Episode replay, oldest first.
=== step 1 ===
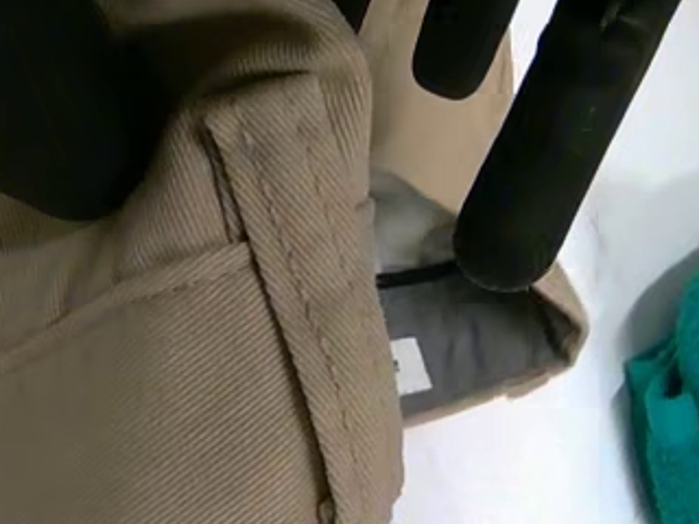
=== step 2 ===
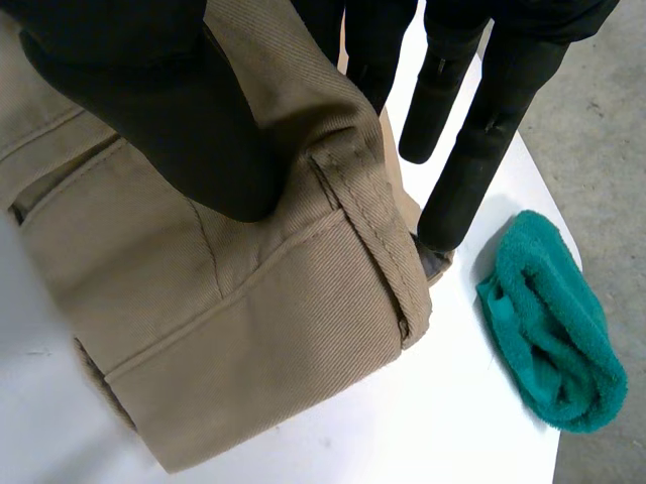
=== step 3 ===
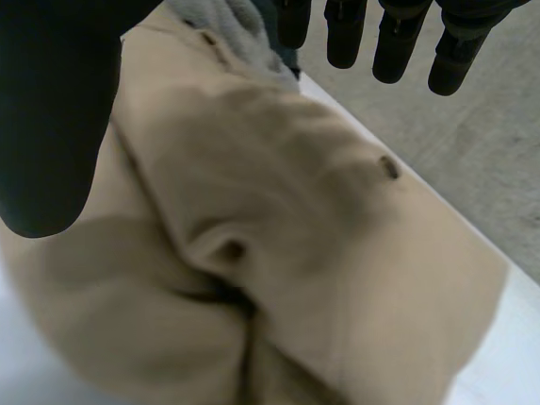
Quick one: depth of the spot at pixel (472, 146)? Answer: Estimated at 66.3 cm.
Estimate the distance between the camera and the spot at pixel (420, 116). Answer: The depth is 72.0 cm.
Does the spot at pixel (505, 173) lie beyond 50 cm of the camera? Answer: Yep.
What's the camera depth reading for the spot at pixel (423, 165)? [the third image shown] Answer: Roughly 71.8 cm from the viewpoint.
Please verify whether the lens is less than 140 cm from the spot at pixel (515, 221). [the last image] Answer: Yep.
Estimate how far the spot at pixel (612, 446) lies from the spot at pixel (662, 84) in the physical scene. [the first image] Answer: 21.2 cm or so.
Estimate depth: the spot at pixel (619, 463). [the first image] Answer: Estimated at 37.1 cm.
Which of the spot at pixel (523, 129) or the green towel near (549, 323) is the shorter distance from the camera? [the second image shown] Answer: The green towel near (549, 323), by the look of it.
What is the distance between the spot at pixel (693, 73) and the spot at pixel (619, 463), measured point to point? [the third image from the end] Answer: About 25.7 cm apart.
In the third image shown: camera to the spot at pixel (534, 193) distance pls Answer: Approximately 60.4 cm.
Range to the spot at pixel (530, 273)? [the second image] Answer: Its depth is about 33.1 cm.
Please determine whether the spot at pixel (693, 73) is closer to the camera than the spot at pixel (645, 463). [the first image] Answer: Nope.
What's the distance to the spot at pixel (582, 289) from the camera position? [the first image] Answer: Its depth is about 37.1 cm.
